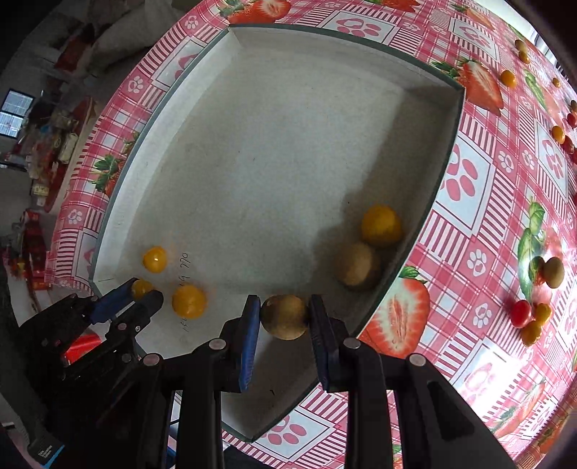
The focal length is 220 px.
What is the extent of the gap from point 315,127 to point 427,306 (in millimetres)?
143

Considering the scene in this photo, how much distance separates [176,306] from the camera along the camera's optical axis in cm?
13.8

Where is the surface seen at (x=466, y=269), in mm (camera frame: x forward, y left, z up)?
(112, -125, -16)

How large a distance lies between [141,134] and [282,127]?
11.9 cm

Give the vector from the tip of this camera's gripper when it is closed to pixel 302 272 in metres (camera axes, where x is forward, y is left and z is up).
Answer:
(0.008, -0.011, 0.020)

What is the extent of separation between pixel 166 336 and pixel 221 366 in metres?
0.132

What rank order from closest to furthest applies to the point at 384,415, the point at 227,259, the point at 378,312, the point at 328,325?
the point at 384,415, the point at 328,325, the point at 378,312, the point at 227,259

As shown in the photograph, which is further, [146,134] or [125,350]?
[146,134]

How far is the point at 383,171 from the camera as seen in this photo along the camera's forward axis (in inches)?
4.94

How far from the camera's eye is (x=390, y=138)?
0.124m

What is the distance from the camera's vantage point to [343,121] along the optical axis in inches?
5.21

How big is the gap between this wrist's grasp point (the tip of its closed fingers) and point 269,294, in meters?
0.017

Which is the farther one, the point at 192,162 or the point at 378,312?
the point at 192,162

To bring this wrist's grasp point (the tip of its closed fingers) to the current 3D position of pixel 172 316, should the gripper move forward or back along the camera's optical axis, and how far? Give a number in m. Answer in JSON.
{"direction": "forward", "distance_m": 0.034}

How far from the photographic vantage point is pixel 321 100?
137mm

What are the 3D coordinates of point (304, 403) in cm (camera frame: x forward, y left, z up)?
(13.8, -1.7, -12.0)

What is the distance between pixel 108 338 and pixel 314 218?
0.520ft

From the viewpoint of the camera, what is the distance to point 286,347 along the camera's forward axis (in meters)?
0.139

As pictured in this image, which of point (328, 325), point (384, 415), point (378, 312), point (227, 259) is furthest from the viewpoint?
point (227, 259)

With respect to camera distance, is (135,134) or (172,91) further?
(135,134)

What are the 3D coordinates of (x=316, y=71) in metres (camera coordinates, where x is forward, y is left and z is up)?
(0.138, -0.028, 0.142)

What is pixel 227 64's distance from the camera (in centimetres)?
16.1

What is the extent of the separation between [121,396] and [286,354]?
4.41 inches

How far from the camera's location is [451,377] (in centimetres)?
10.9

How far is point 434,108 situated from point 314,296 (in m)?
0.163

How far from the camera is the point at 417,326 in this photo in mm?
121

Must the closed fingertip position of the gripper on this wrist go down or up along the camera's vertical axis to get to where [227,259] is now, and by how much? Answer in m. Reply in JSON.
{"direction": "up", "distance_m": 0.028}
